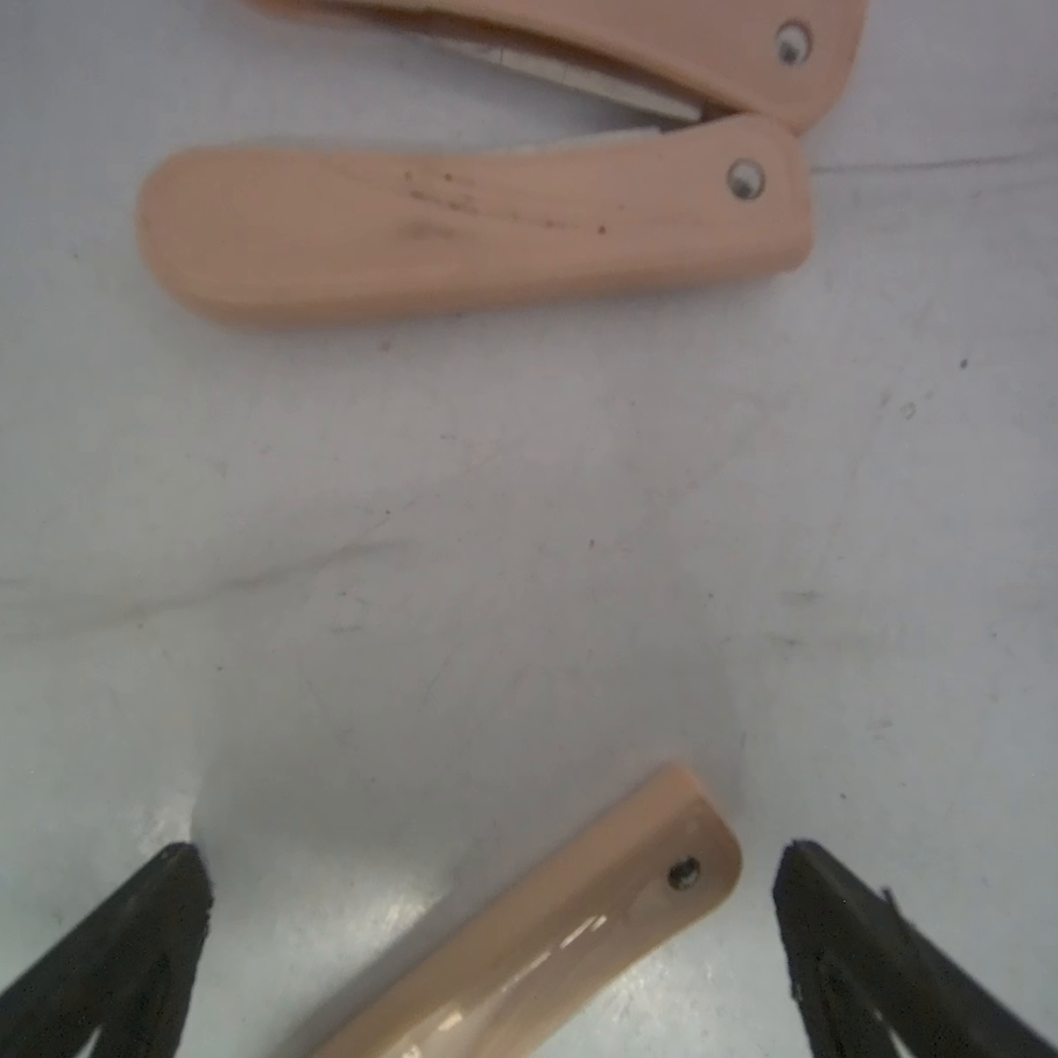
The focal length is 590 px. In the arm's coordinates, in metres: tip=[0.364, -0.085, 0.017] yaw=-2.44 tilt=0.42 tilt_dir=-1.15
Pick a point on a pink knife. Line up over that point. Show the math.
Pink knife: pixel (562, 934)
Going straight down, the gripper lands at: (473, 855)
Offset right in the picture ≈ 0.015 m
Offset up in the picture ≈ -0.012 m
Picture right, in the arm's axes = (cos(yaw), sin(yaw)) = (cos(-2.44), sin(-2.44)) = (-0.764, -0.645)
Picture up, in the arm's axes = (-sin(yaw), cos(yaw)) = (0.645, -0.764)
Move = offset right × picture right + offset up × picture up = 0.015 × (-0.764, -0.645) + (-0.012) × (0.645, -0.764) = (-0.019, -0.001) m
Target = tip + move = (0.364, -0.085) + (-0.019, -0.001) = (0.345, -0.086) m
Distance to move = √((-0.019)² + (-0.001)²) = 0.019 m
Lined up before the move (within 0.02 m)? 0.019 < 0.02, so yes
